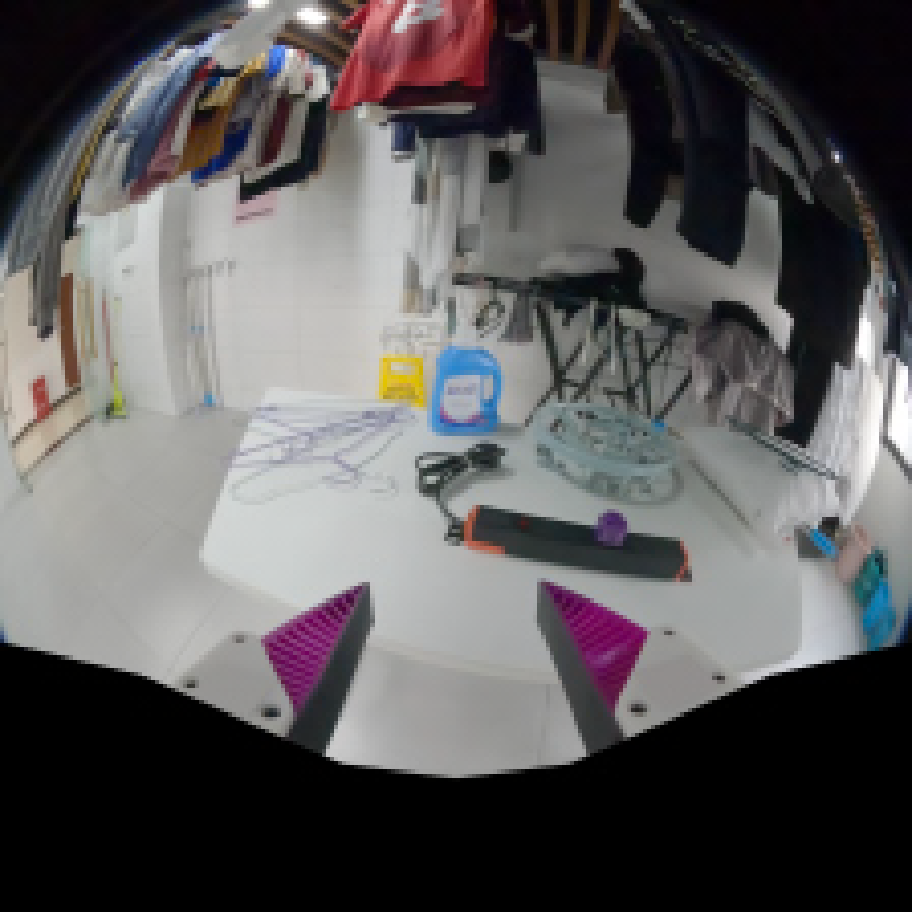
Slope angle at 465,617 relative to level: 0 deg
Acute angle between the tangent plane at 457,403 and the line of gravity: 0 deg
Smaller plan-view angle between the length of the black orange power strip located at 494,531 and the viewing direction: 79 deg
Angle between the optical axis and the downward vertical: 61 deg
